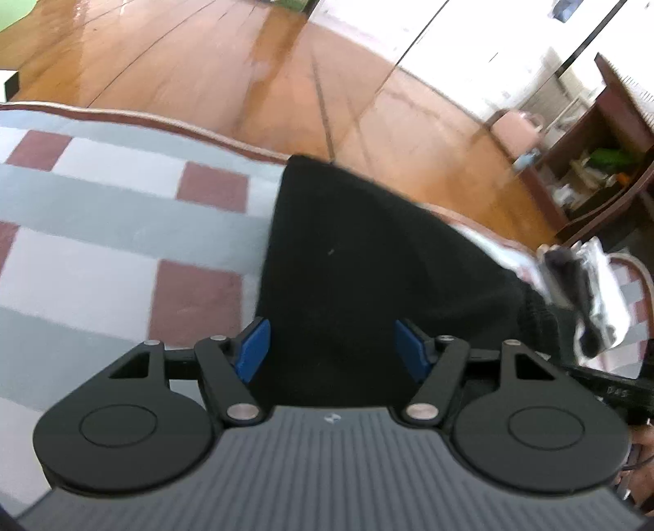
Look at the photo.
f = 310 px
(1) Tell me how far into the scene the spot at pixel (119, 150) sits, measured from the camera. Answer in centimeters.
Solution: 24.5
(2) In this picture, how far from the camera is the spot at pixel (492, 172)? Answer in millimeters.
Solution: 963
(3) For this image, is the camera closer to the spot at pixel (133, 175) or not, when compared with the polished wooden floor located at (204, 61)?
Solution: yes
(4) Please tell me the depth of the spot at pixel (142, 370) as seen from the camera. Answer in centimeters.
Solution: 7.8
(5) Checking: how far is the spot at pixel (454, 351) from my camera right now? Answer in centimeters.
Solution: 9.1
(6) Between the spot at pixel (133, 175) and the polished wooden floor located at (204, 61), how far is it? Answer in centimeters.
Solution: 34.2
